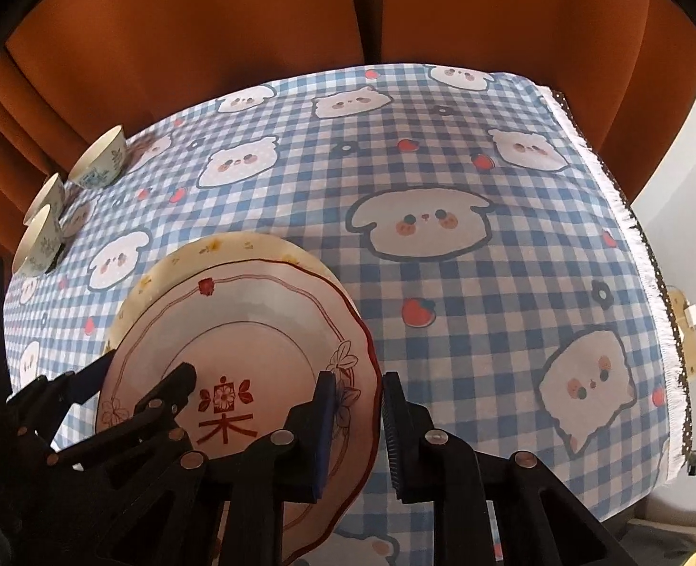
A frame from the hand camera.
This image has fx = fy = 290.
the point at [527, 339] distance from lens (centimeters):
17.9
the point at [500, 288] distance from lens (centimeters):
19.9
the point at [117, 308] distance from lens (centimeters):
23.6
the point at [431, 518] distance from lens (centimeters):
13.3
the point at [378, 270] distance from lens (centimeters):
21.7
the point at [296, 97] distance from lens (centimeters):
37.0
